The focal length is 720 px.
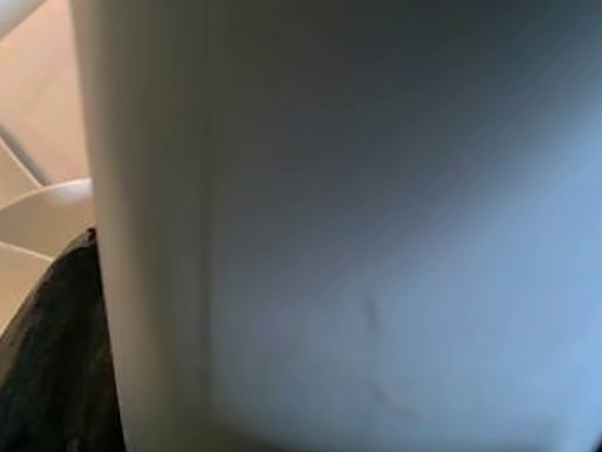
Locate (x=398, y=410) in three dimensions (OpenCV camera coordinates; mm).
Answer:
(7, 13, 54)

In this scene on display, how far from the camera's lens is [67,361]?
0.063m

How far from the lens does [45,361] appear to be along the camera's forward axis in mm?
62

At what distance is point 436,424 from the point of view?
0.180 feet

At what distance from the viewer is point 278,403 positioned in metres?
0.054

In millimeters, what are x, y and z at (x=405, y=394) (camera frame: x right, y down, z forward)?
(7, 12, 54)

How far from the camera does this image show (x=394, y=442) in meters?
0.055

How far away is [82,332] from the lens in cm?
6.5

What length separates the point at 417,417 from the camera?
5.4 cm

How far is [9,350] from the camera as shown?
6.4cm

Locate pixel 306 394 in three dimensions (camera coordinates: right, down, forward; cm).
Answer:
(0.0, 1.2, 5.4)

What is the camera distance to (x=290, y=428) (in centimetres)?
5.5
